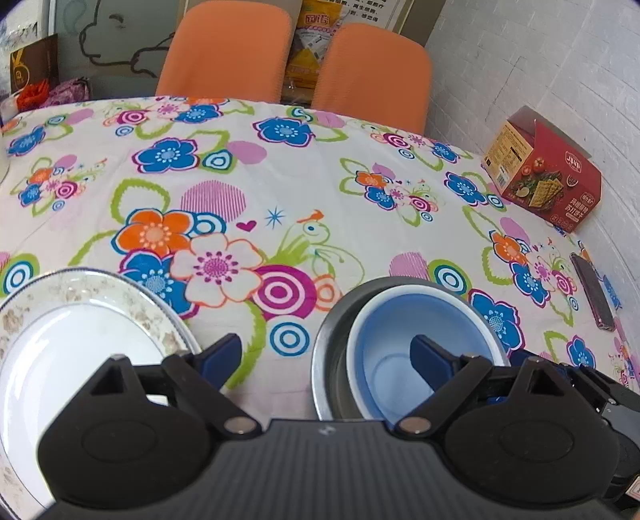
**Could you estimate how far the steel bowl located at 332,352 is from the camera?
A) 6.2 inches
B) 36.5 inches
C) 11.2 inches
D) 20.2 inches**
A

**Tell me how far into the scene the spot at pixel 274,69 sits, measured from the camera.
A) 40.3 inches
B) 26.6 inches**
B

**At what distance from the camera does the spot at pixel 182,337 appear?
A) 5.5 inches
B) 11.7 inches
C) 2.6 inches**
A

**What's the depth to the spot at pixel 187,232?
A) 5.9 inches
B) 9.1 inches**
B

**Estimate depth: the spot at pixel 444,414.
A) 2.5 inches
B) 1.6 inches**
A

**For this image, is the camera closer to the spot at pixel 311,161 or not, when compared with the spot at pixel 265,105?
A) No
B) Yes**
B

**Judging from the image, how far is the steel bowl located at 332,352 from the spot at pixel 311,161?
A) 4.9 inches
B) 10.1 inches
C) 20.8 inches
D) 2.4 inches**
B

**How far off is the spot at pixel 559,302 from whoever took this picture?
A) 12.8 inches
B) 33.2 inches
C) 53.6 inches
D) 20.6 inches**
A

